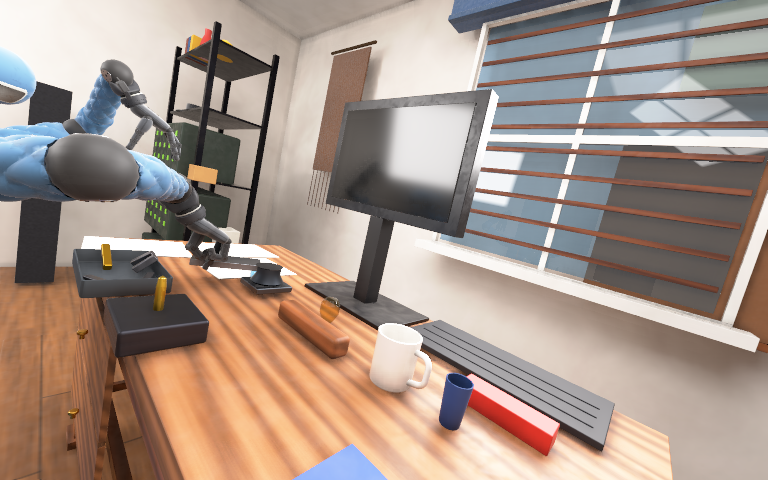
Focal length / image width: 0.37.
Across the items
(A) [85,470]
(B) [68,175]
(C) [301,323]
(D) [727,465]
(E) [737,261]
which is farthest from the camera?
(D) [727,465]

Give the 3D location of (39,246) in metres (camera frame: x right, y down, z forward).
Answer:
(-2.361, 0.045, 2.090)

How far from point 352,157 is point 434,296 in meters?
1.398

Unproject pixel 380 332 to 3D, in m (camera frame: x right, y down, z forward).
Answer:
(-0.006, 0.167, 0.550)

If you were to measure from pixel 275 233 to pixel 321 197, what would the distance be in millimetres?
928

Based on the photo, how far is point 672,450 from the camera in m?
1.327

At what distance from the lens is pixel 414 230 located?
7.549 ft

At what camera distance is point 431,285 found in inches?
85.61

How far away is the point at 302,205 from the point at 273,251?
1955 mm

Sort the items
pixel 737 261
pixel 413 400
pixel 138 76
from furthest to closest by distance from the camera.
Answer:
pixel 138 76 → pixel 737 261 → pixel 413 400

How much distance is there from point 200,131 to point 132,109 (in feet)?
3.921

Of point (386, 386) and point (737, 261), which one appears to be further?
point (737, 261)

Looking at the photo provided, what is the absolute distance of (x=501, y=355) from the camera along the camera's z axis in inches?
30.01

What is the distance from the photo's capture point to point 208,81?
194.3 centimetres

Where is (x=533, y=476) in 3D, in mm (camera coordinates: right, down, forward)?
(207, 327, 421)

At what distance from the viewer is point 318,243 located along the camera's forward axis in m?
3.070

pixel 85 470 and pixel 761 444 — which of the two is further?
pixel 761 444

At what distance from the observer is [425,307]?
7.206 ft

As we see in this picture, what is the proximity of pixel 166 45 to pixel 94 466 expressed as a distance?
3.234 metres

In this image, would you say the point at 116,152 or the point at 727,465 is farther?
the point at 727,465

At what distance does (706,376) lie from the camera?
1.274 m

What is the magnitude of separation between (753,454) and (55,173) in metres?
2.202

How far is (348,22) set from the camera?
294.6 centimetres
